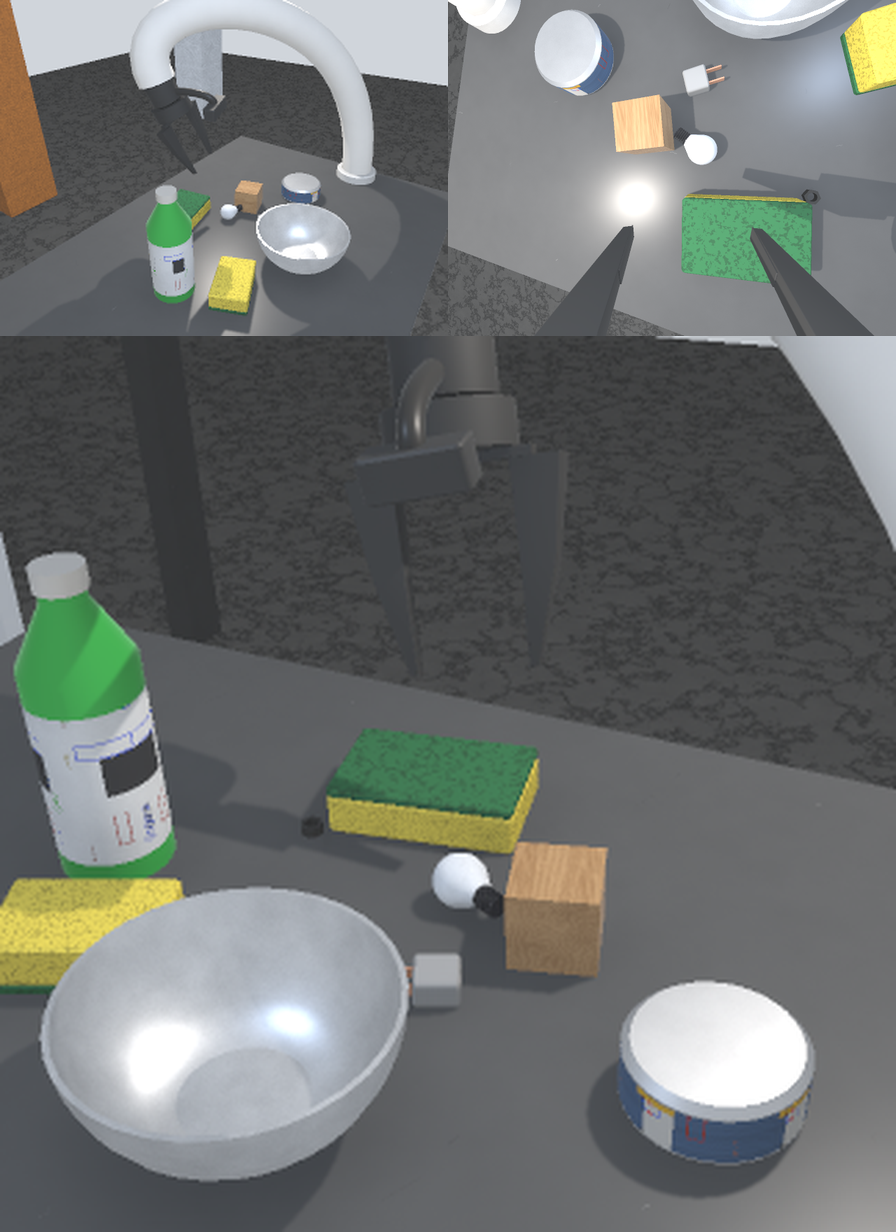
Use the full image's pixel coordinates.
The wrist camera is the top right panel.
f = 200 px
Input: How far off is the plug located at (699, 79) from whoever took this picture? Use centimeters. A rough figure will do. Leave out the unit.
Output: 21
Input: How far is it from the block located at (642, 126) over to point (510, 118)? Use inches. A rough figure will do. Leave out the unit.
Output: 9
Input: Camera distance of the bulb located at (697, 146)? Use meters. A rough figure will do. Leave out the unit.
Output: 0.20
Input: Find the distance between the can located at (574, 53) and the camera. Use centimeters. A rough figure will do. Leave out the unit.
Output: 22
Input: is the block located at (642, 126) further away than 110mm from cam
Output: yes
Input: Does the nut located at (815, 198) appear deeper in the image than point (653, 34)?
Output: no
